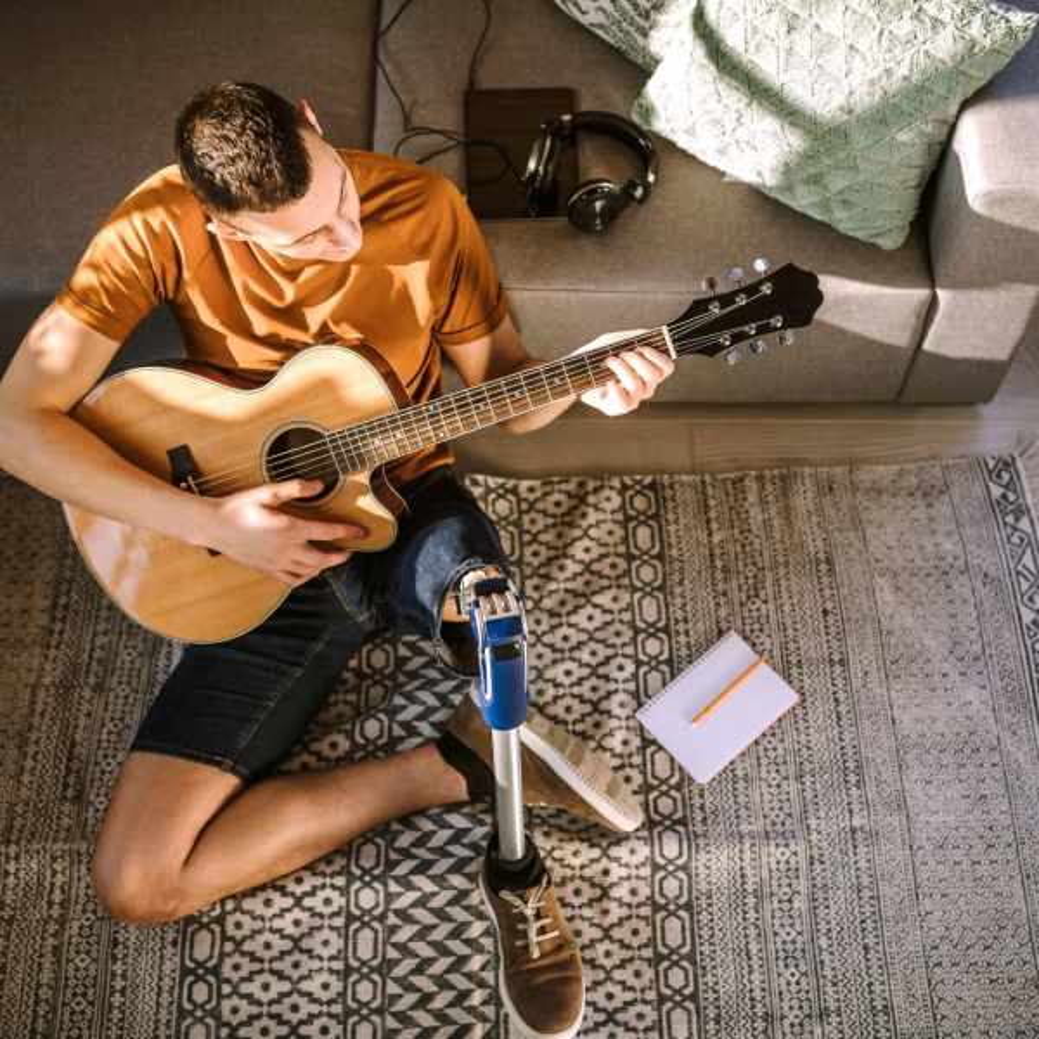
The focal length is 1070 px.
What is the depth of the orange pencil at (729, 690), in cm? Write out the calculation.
Edges: (693, 724), (762, 658)
True size across the view ≈ 17.1 cm
Size in pixels = √((762 - 693)² + (724 - 658)²) = 95 px
Distance = focal length · true size / size in pixels = 1070 · 17.1 / 95 = 192.6 cm
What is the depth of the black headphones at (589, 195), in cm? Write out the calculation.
Edges: (521, 176), (657, 176)
True size across the view ≈ 23.0 cm
Size in pixels = 657 - 521 = 136 px
Distance = focal length · true size / size in pixels = 1070 · 23.0 / 136 = 181.0 cm
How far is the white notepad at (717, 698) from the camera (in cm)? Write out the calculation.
Edges: (667, 752), (767, 662)
True size across the view ≈ 24.0 cm
Size in pixels = √((767 - 667)² + (752 - 662)²) = 135 px
Distance = focal length · true size / size in pixels = 1070 · 24.0 / 135 = 190.2 cm
